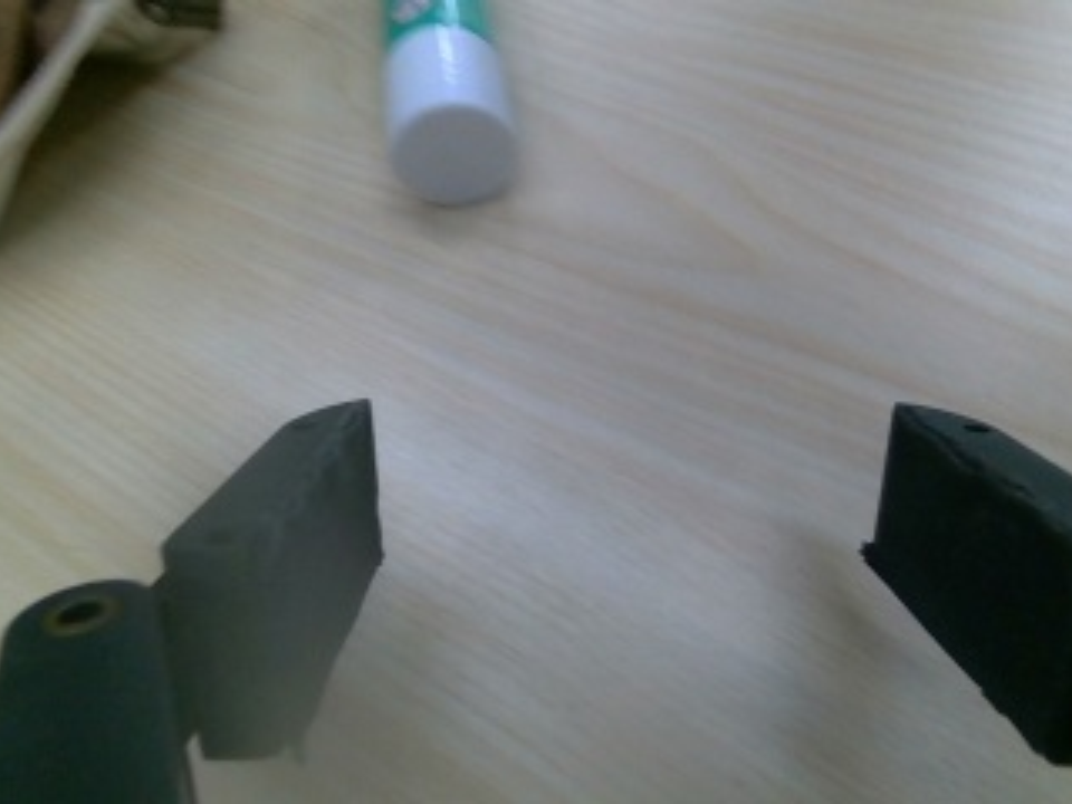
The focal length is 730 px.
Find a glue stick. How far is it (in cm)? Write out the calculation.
Position in the image: (443, 88)
Edges: (386, 102), (507, 102)
Size in the image = 507 - 386 = 121 px
Actual size ≈ 2.4 cm
Distance = focal length × actual size / size in the image = 730 × 2.4 / 121 = 14.5 cm
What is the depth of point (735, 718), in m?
0.11
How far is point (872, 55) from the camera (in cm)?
18.5
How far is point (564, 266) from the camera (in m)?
0.15
